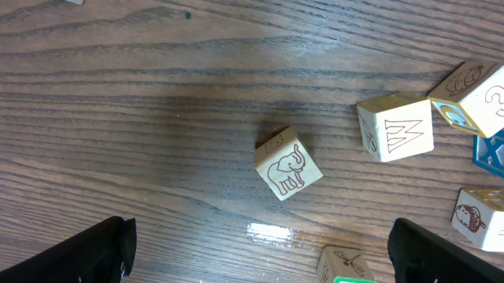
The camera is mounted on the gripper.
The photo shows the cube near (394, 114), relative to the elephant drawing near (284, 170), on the right.
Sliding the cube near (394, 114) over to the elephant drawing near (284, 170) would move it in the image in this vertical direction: down.
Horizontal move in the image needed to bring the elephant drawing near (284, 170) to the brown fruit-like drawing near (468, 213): right.
